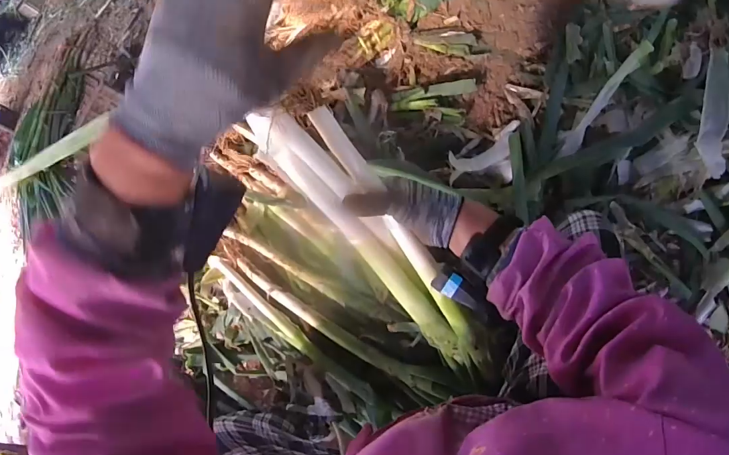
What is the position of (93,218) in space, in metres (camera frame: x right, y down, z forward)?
(-0.138, -0.001, 0.178)

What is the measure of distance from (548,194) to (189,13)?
0.818 m

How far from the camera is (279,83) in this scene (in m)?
0.207

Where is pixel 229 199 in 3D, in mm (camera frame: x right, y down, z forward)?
(-84, -17, 249)

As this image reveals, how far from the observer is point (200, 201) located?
233 mm

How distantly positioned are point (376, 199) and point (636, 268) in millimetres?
673

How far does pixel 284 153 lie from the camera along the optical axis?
0.382 metres

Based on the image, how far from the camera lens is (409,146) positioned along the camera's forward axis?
3.336 ft

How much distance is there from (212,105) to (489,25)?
1070 millimetres

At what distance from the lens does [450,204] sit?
416 millimetres

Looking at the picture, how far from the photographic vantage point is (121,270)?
19.4 centimetres

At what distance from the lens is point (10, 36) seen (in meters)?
3.018

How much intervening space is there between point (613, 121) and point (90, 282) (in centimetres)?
94.4

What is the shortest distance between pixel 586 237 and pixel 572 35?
0.752m

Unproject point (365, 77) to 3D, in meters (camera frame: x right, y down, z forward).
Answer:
(0.007, -0.424, 1.122)

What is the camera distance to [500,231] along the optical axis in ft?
1.310

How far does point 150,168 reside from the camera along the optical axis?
0.183 m
